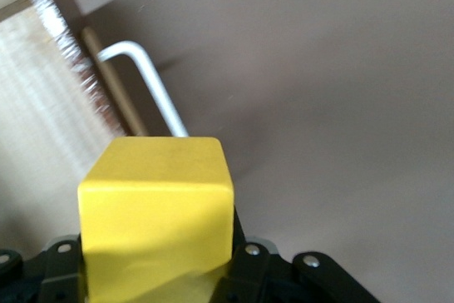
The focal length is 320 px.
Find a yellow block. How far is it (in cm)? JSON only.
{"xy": [157, 195], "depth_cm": 10.2}
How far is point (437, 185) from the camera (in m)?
0.421
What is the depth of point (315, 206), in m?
0.428
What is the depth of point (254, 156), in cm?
41.6
